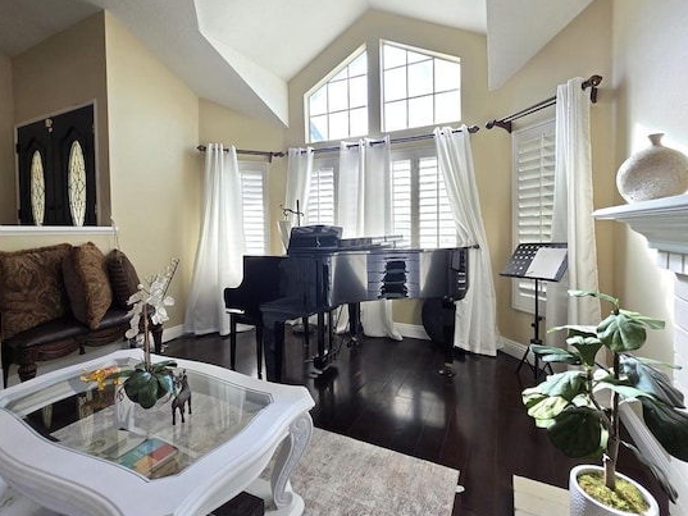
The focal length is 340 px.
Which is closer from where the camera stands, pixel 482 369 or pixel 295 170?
pixel 482 369

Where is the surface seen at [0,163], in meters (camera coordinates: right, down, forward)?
(-4.00, -1.12, 3.83)

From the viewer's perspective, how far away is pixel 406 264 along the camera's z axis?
2624 millimetres

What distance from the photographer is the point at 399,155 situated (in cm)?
363

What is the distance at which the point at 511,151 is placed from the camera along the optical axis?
3084 millimetres

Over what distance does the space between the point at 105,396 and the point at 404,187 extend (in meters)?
3.04

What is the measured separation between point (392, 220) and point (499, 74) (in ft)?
5.49

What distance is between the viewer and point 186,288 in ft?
13.0

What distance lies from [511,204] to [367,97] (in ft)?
6.52

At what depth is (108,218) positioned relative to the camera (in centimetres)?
317

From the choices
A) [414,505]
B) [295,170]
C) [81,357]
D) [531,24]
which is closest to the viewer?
[414,505]

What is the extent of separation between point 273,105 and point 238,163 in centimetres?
81

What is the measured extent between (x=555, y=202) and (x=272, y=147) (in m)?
3.13

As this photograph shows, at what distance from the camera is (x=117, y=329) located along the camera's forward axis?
2.74 m

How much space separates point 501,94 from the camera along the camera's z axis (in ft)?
10.2

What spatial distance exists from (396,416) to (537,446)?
78 centimetres

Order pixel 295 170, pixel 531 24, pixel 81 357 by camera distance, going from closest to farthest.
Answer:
pixel 531 24 → pixel 81 357 → pixel 295 170

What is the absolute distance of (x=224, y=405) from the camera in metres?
1.47

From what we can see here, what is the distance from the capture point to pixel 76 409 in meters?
1.51

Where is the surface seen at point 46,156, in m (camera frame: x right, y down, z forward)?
(-3.26, -1.12, 3.60)

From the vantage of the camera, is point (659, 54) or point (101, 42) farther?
point (101, 42)

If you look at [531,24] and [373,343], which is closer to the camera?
[531,24]

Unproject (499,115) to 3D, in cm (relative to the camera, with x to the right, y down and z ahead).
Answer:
(148, -137, 314)
